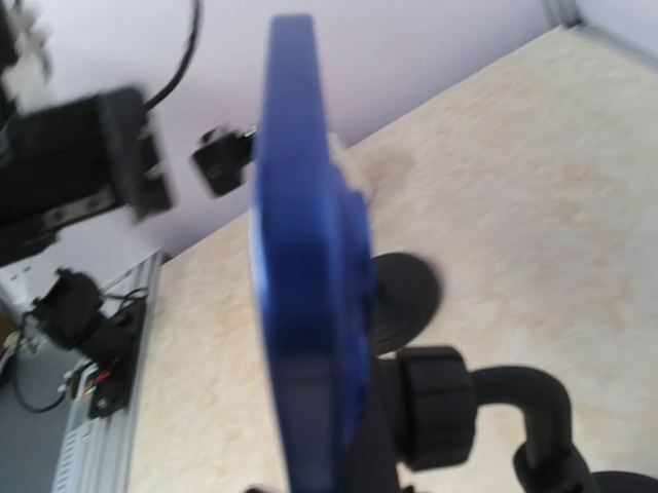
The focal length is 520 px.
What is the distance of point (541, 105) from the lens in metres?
0.576

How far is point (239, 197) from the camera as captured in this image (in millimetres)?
821

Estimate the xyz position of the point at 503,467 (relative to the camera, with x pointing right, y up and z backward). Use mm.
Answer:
(120, -149, -326)

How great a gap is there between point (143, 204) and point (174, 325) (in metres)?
0.498

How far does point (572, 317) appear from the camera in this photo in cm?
37.5

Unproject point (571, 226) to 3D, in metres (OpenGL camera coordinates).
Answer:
(0.217, 0.018, -0.435)

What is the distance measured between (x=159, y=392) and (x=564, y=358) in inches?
17.48

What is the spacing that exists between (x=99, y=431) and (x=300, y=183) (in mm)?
658

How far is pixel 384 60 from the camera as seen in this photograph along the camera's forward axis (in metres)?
0.734

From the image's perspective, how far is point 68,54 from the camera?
0.664 meters

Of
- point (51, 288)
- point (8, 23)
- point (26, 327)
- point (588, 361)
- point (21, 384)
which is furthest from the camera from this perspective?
point (26, 327)

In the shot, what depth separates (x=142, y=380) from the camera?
0.626m

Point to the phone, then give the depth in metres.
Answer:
[303,308], 0.042 metres

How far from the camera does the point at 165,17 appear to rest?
658mm

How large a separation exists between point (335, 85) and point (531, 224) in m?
0.396

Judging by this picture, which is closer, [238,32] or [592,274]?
[592,274]

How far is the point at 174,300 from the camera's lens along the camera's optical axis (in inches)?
28.36

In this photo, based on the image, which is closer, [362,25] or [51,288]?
[51,288]
